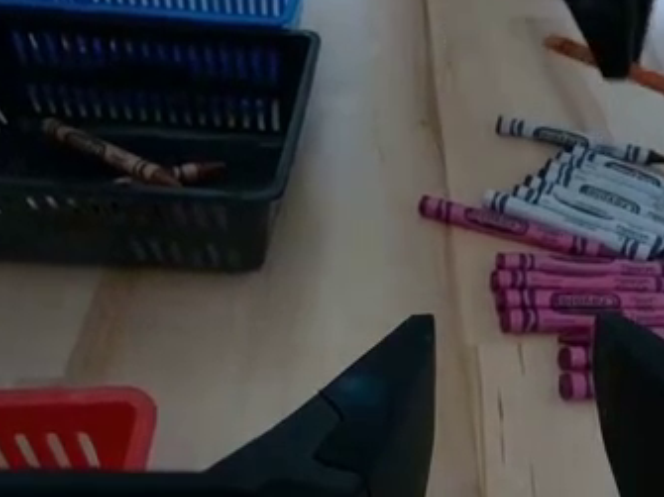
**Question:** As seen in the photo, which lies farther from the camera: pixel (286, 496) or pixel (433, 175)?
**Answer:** pixel (433, 175)

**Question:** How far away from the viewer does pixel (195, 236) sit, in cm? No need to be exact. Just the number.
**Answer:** 24

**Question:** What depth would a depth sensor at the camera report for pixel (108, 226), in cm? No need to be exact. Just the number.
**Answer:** 24

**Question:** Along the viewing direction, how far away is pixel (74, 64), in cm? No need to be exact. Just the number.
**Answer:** 31

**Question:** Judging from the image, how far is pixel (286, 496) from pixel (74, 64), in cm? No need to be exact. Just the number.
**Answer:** 30

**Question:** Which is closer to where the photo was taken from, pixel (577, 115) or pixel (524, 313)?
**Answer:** pixel (524, 313)

